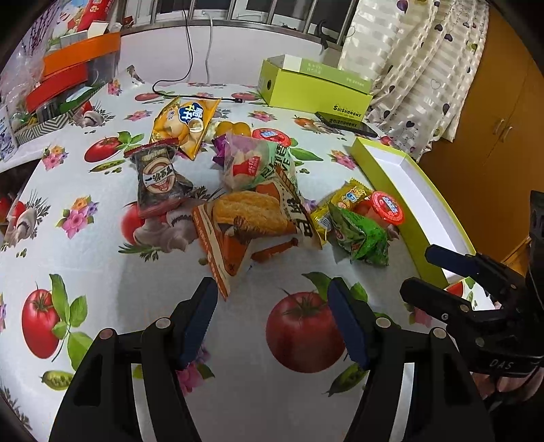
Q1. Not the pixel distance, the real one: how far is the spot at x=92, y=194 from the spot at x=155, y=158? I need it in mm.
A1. About 90 millimetres

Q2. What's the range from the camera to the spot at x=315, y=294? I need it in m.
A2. About 0.167 metres

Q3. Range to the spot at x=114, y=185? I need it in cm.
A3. About 18.8 centimetres

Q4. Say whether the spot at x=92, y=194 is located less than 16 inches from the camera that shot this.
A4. Yep

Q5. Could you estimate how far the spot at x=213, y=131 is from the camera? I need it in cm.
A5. About 27.2 centimetres

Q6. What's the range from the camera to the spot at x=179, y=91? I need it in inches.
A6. About 15.9 inches

